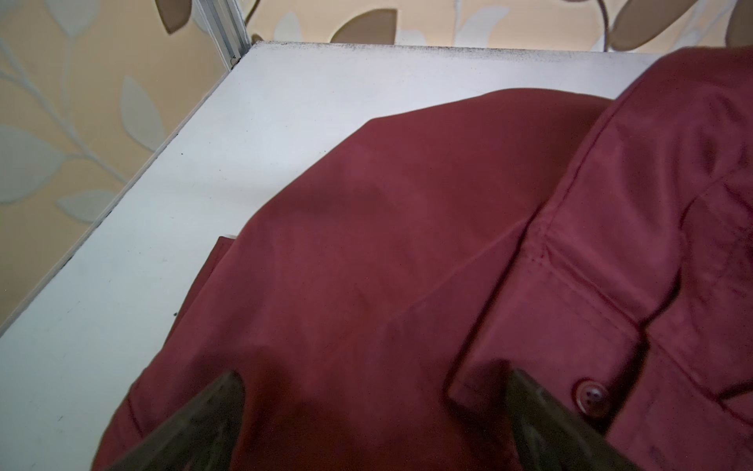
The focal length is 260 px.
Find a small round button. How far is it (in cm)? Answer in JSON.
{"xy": [589, 395], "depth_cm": 8.8}
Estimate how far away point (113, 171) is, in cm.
27.2
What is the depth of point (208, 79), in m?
0.37
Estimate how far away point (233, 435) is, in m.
0.09
